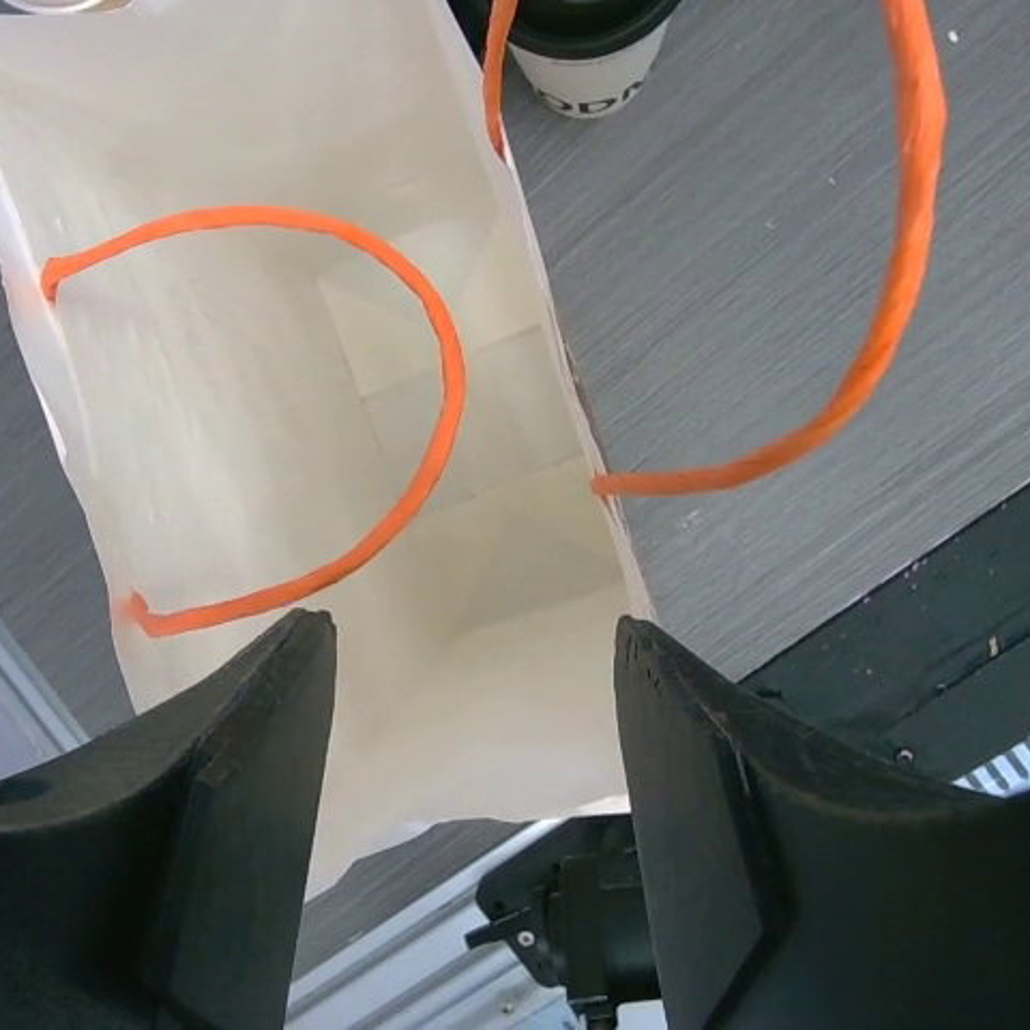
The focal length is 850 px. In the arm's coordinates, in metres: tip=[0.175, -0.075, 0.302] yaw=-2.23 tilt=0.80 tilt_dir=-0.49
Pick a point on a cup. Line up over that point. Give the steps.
Cup: pixel (582, 52)
Going straight down, the gripper lands at: (572, 505)
Error right in the image ≈ 0.009 m
Error up in the image ≈ 0.178 m
Image right, in the arm's axes = (cos(yaw), sin(yaw)) = (cos(-2.23), sin(-2.23)) = (-0.612, -0.790)
Image up, in the arm's axes = (-sin(yaw), cos(yaw)) = (0.790, -0.612)
Move = error right × image right + error up × image up = 0.009 × (-0.612, -0.790) + 0.178 × (0.790, -0.612) = (0.135, -0.116) m
Target = tip + move = (0.175, -0.075) + (0.135, -0.116) = (0.310, -0.191) m
Distance to move = √(0.135² + (-0.116)²) = 0.178 m
Lined up to begin with (within 0.02 m)? 0.178 ≥ 0.02, so no
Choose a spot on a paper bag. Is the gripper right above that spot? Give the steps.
Paper bag: pixel (239, 380)
Going straight down, the gripper lands at: (572, 505)
Error right in the image ≈ -0.101 m
Error up in the image ≈ 0.052 m
Image right, in the arm's axes = (cos(yaw), sin(yaw)) = (cos(-2.23), sin(-2.23)) = (-0.612, -0.790)
Image up, in the arm's axes = (-sin(yaw), cos(yaw)) = (0.790, -0.612)
Move = error right × image right + error up × image up = -0.101 × (-0.612, -0.790) + 0.052 × (0.790, -0.612) = (0.103, 0.048) m
Target = tip + move = (0.175, -0.075) + (0.103, 0.048) = (0.278, -0.027) m
Distance to move = √(0.103² + 0.048²) = 0.114 m
Lined up (within 0.02 m)? 0.114 ≥ 0.02, so no
